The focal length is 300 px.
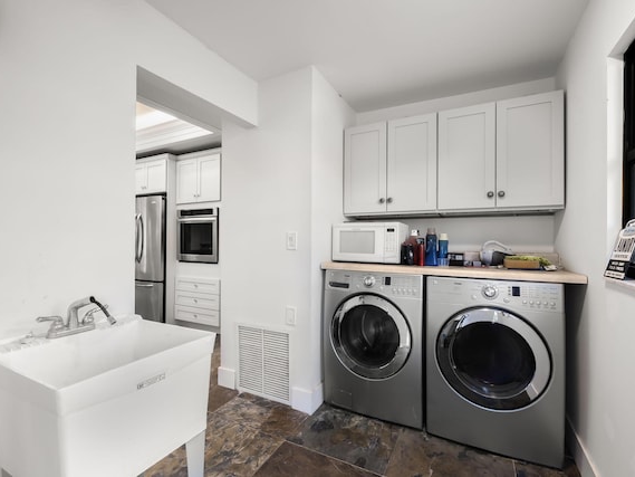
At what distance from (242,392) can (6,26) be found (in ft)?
7.70

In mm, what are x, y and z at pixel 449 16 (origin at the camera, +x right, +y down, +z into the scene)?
(707, -1189, 1615)

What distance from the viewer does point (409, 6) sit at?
1552mm

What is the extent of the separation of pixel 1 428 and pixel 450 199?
248cm

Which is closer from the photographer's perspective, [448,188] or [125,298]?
[125,298]

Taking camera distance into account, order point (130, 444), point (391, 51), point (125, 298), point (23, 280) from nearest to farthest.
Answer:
point (130, 444) < point (23, 280) < point (125, 298) < point (391, 51)

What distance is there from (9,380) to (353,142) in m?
2.34

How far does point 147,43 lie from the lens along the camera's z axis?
157 centimetres

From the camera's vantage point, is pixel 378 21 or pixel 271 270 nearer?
pixel 378 21

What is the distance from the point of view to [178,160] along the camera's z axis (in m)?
3.79

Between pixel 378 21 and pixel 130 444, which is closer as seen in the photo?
pixel 130 444

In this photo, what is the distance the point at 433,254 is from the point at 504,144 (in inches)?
34.6

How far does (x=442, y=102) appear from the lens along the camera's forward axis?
2.53m

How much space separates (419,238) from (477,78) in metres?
1.25

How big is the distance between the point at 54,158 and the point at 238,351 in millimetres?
1709

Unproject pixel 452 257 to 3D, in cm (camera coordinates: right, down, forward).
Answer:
(100, 14, 223)

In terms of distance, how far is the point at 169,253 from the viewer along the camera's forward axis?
148 inches

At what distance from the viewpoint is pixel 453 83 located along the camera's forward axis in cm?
229

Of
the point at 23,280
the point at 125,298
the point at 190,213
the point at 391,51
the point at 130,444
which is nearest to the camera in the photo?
the point at 130,444

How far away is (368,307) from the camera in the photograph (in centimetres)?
200

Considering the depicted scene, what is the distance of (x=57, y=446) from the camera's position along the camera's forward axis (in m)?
0.81

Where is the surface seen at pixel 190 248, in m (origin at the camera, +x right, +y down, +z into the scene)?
(-1.51, 0.12, 3.67)

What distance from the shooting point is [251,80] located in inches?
89.6
